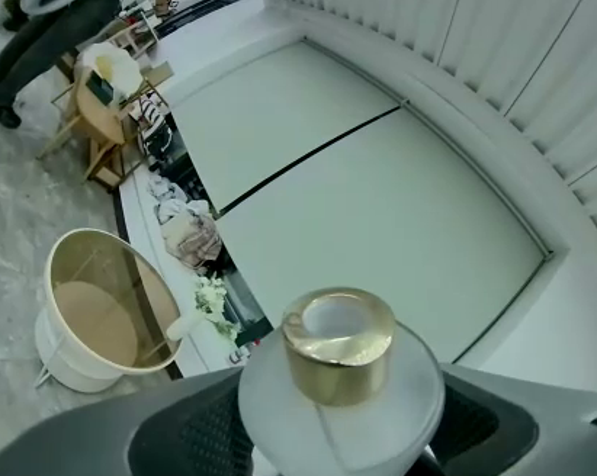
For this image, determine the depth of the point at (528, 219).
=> approx. 3.7 feet
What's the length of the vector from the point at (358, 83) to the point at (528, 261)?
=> approx. 7.3 feet
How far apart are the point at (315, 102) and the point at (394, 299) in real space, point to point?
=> approx. 6.1 feet
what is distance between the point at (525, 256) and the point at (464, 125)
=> approx. 3.8 feet
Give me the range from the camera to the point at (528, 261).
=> approx. 3.6 feet
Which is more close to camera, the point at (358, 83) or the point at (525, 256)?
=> the point at (525, 256)
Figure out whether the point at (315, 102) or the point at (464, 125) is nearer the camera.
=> the point at (464, 125)
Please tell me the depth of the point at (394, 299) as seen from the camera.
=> approx. 4.1 feet
